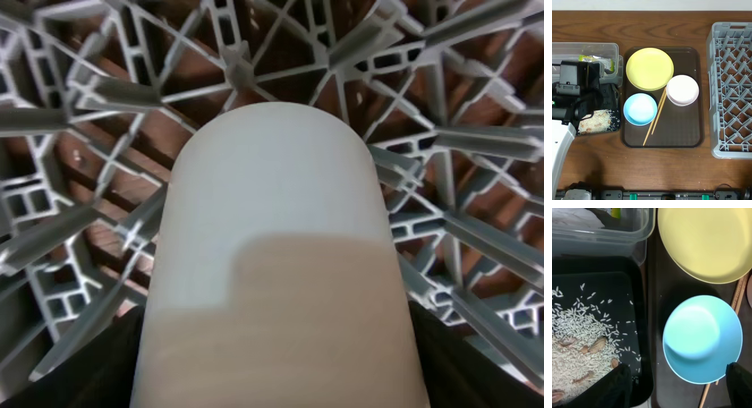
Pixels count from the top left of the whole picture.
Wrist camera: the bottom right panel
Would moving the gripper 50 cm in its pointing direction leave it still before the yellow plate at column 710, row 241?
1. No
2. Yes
1
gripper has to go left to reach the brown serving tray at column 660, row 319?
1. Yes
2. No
1
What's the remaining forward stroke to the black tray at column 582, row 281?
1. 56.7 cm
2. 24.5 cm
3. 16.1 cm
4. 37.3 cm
3
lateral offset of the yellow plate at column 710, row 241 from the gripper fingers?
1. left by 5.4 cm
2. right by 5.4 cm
2
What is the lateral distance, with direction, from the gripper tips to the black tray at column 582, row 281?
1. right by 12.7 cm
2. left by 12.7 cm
2
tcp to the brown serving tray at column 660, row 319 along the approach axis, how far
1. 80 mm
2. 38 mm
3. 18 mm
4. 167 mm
4
